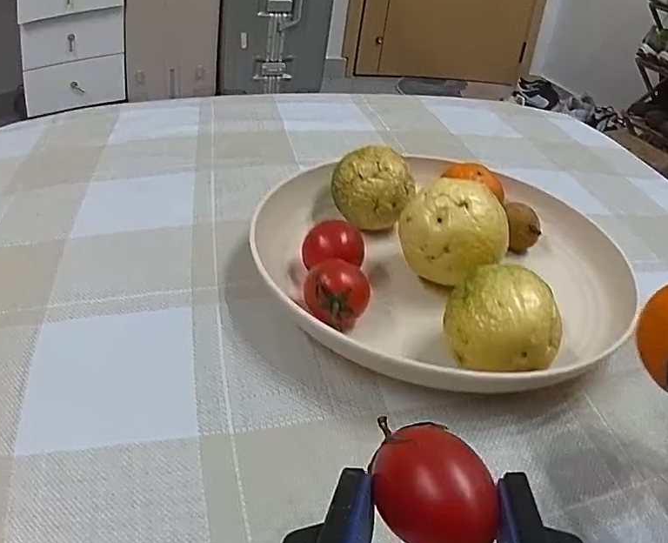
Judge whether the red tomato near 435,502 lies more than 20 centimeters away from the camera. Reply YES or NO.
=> NO.
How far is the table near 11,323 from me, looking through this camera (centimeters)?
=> 27.2
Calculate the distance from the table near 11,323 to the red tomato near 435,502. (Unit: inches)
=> 10.7
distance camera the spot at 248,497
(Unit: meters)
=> 0.198
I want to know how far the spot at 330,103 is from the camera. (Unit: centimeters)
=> 59.6
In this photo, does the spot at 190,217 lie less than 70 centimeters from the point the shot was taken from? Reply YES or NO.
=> YES.
